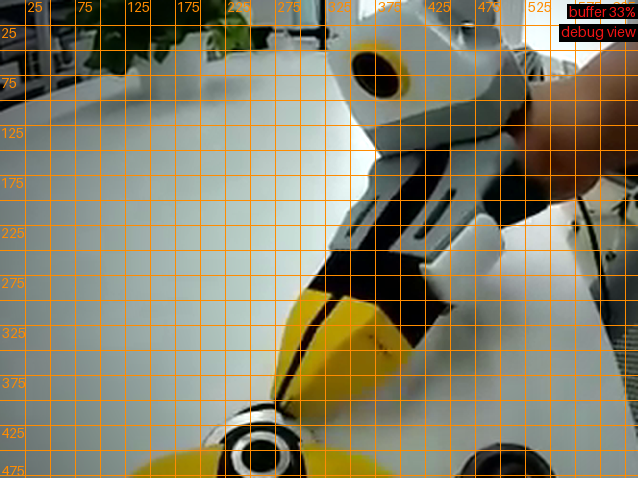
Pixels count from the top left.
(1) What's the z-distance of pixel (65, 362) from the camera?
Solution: 161 millimetres
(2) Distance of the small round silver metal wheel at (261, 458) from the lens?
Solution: 119 millimetres
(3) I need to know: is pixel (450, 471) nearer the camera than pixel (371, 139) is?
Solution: Yes
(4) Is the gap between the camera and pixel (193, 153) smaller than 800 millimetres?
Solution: Yes
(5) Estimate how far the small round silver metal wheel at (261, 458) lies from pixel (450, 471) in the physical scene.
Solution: 74 millimetres
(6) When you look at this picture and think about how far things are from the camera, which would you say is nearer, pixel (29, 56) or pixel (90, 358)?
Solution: Pixel (90, 358)
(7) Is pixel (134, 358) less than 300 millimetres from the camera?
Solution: Yes
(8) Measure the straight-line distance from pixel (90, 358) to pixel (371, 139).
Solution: 175 millimetres
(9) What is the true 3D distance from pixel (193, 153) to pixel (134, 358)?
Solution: 296 millimetres
